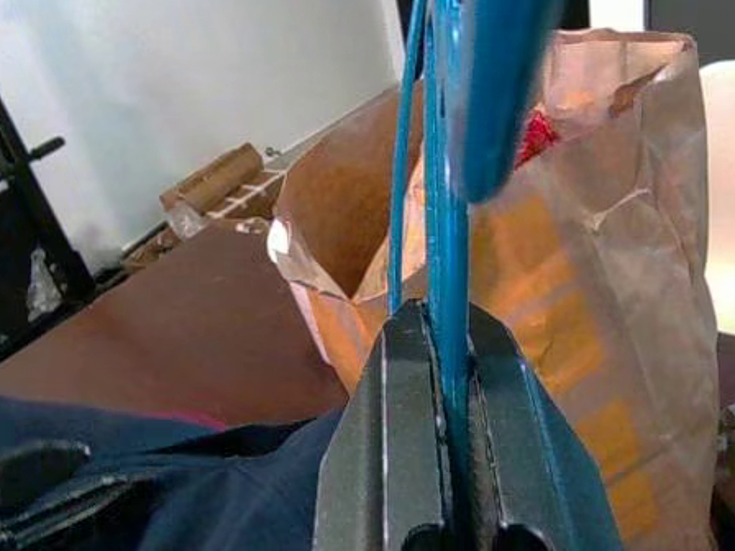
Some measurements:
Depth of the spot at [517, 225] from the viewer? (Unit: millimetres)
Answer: ~233 millimetres.
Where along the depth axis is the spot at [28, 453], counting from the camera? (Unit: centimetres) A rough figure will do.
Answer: ~32 centimetres.
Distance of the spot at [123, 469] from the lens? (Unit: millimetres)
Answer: ~338 millimetres.
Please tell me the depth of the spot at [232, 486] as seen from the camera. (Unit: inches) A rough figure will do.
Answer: ~13 inches.
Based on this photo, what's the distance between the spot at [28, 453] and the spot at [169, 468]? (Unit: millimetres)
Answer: ~64 millimetres.
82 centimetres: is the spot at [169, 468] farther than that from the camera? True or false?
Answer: False.
